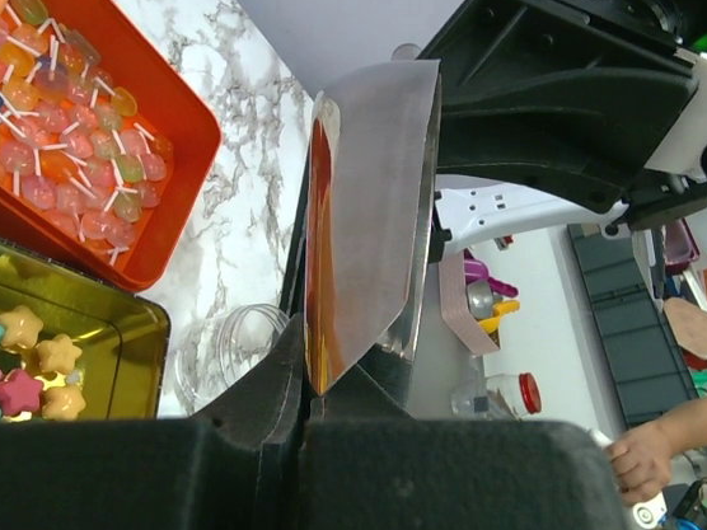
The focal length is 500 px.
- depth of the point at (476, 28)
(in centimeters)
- 22.2 centimeters.
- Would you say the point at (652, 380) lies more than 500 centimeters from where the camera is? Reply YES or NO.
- NO.
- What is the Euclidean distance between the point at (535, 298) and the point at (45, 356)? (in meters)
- 2.693 meters.
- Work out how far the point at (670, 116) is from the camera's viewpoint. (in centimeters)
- 20.1 centimeters.
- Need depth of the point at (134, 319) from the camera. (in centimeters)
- 30.7 centimeters.
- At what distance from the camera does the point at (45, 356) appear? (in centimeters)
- 26.9 centimeters.
